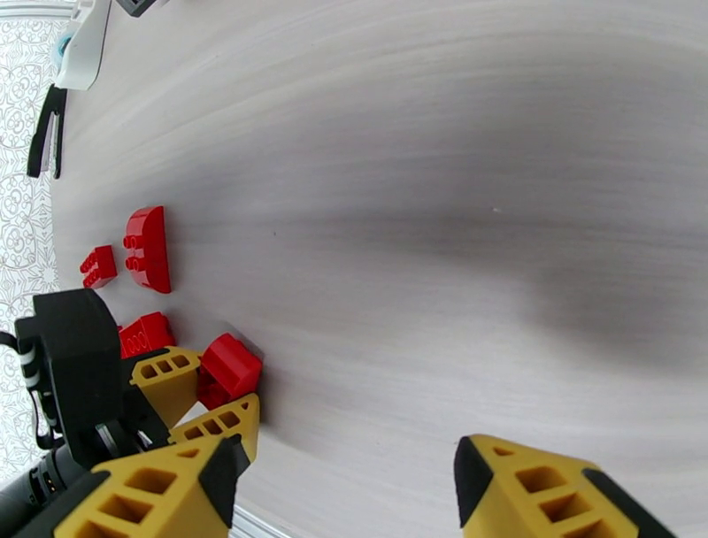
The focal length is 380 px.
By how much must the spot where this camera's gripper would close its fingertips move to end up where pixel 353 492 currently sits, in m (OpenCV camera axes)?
(-0.001, 0.079, 0.099)

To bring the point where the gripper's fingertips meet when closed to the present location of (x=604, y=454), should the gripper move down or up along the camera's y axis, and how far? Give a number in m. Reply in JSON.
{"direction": "down", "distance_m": 0.027}

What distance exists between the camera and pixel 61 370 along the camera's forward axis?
0.306 feet

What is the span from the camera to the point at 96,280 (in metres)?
0.30

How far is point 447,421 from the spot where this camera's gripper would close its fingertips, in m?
0.07

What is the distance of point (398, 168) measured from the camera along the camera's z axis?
14.1 cm

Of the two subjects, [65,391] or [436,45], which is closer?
[65,391]

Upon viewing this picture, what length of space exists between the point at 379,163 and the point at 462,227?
0.138ft

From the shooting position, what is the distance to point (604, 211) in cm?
10.2

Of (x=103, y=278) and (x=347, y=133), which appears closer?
(x=347, y=133)

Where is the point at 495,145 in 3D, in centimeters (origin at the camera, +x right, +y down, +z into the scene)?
(5.1, -4.5, 11.9)

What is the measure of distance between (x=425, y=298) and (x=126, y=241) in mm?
213

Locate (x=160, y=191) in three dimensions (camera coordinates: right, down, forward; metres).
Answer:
(-0.136, -0.057, 0.235)

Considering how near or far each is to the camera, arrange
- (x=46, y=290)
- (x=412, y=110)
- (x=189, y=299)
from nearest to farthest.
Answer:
(x=412, y=110) < (x=189, y=299) < (x=46, y=290)

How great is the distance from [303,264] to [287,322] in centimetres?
3.4

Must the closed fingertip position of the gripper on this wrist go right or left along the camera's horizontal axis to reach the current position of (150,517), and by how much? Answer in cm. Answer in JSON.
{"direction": "left", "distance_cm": 4.0}

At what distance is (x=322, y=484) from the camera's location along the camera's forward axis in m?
0.20

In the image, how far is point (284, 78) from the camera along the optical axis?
0.530ft

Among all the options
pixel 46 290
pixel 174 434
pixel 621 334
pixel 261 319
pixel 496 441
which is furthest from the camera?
pixel 46 290

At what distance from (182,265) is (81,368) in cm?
13.9

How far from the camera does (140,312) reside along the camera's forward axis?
287 mm

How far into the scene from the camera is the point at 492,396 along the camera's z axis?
0.448 feet

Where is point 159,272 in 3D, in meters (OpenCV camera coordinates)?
(-0.136, 0.000, 0.239)

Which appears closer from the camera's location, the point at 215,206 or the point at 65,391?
the point at 65,391

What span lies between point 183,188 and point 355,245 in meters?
0.13

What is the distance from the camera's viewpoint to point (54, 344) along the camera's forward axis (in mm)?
94

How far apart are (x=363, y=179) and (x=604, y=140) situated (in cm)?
9.7
